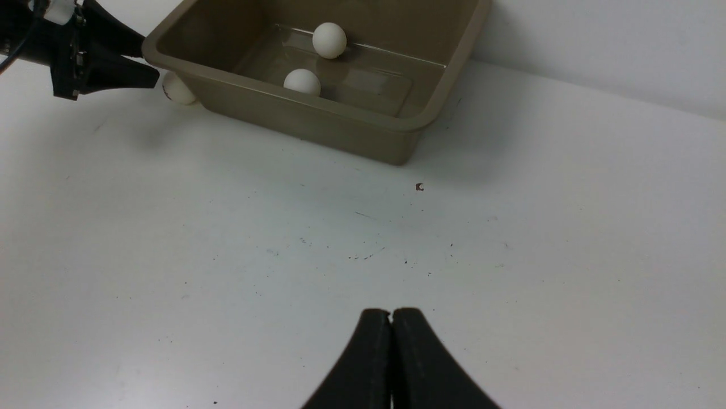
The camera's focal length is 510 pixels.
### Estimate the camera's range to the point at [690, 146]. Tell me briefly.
Close to 0.533 m.

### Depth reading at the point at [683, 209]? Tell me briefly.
Looks like 0.489 m.

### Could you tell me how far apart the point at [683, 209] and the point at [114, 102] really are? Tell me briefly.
They're about 0.610 m apart.

